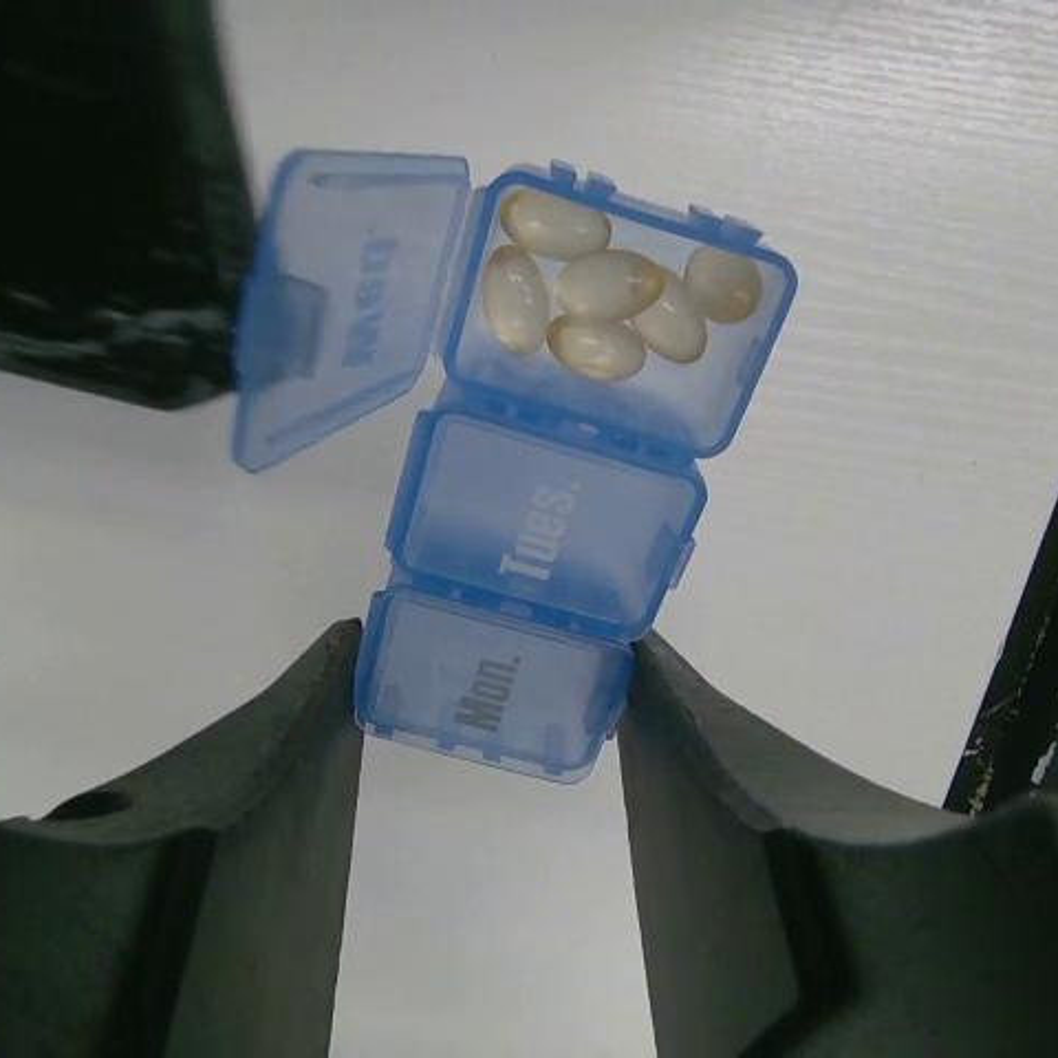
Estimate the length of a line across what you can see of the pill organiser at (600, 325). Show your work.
Physical size ≈ 8.4 cm
Opposite edges: (377, 732), (556, 165)
Apparent size = √((556 − 377)² + (732 − 165)²) = 595 px
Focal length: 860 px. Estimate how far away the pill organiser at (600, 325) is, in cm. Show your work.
Depth = focal length × physical size / apparent size = 860 × 8.4 / 595 = 12.1 cm
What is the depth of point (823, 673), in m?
0.28
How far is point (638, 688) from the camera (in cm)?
12.0
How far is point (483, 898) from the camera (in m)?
0.32
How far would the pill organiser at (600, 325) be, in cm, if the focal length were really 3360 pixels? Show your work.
Depth = focal length × physical size / apparent size = 3360 × 8.4 / 595 = 47.4 cm
